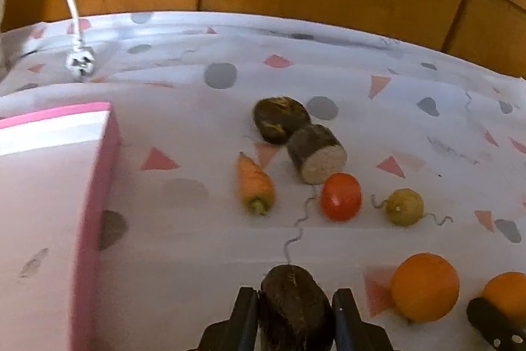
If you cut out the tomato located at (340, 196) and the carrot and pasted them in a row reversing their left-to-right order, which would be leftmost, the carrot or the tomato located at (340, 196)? the tomato
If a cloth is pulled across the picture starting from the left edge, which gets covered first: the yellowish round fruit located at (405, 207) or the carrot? the carrot
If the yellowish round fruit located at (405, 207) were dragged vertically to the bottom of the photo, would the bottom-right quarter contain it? yes
